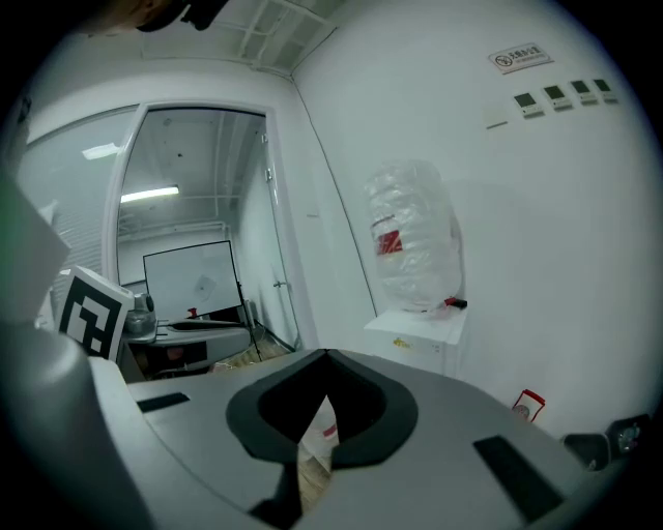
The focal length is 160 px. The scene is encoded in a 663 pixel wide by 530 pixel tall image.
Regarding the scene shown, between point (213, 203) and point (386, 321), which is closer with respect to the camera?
point (386, 321)

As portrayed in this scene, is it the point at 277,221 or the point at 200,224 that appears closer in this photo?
the point at 277,221

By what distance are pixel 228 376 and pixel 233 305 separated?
2.052 metres

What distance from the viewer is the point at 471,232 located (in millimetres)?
401

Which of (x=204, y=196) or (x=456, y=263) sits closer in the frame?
(x=456, y=263)

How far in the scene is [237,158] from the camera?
205.7 cm

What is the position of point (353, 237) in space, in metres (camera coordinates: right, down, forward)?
(0.109, -0.150, 0.773)

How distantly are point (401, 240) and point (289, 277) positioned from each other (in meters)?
0.616

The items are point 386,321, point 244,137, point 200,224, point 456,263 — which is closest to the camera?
point 456,263

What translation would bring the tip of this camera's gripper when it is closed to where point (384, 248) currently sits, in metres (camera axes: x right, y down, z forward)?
(0.155, -0.105, 0.318)

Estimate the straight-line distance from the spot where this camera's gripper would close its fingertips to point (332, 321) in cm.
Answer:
85.1

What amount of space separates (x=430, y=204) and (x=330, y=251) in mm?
637

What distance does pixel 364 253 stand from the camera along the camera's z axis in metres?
0.742

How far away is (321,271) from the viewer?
903mm

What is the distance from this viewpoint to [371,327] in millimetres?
471

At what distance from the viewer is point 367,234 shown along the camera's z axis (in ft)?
2.334

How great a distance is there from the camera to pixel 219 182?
239.7cm

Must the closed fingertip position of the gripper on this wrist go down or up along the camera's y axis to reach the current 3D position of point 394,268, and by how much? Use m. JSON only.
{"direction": "up", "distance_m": 0.050}

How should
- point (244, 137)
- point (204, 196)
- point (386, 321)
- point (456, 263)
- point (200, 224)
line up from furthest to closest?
1. point (200, 224)
2. point (204, 196)
3. point (244, 137)
4. point (386, 321)
5. point (456, 263)

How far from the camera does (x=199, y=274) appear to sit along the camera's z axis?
1.531 m

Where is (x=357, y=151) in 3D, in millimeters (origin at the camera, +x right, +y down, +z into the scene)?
(126, -563, 653)

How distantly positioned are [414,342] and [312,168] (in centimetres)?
106.3

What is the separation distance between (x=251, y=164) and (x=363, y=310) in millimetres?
2578

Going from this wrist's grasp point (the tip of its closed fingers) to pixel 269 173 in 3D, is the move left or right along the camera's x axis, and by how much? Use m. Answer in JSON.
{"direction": "left", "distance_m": 0.368}

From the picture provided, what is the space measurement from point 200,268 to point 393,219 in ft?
6.837

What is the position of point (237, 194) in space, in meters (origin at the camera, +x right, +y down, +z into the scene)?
(-2.009, -1.567, 2.861)

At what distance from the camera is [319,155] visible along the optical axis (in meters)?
0.843
